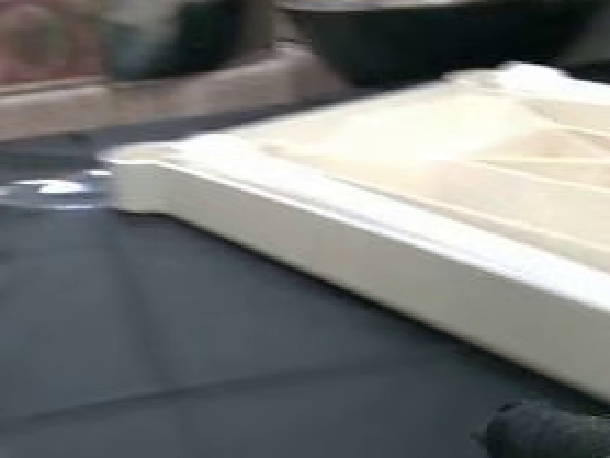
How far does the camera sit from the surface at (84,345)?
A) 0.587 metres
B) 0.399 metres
B
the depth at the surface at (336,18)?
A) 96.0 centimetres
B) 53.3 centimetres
A
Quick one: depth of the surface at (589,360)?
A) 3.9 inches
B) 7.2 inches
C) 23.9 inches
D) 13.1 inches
D
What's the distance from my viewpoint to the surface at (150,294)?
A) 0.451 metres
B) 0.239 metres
A
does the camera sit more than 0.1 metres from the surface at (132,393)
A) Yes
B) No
A
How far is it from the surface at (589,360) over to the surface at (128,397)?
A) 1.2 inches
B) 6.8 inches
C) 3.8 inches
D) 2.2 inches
B
